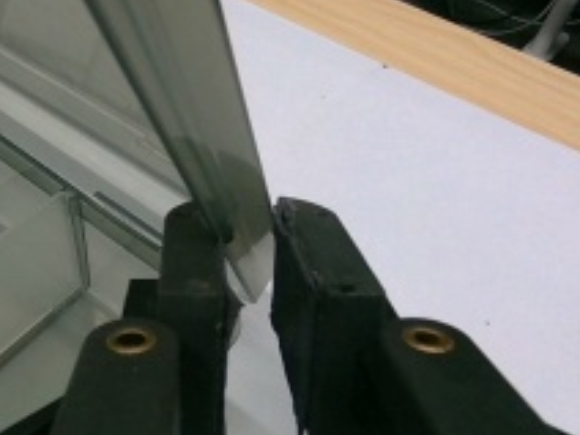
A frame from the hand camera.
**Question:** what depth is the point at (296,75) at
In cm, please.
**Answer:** Close to 25.4 cm.

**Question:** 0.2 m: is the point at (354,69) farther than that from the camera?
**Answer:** Yes

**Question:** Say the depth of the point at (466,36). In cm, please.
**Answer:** Around 34.0 cm.

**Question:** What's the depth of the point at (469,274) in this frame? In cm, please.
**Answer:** Looks like 19.7 cm.

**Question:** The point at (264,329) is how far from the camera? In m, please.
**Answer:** I'd estimate 0.169 m.

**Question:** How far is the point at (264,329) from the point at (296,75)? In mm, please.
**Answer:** Best guess: 126 mm.

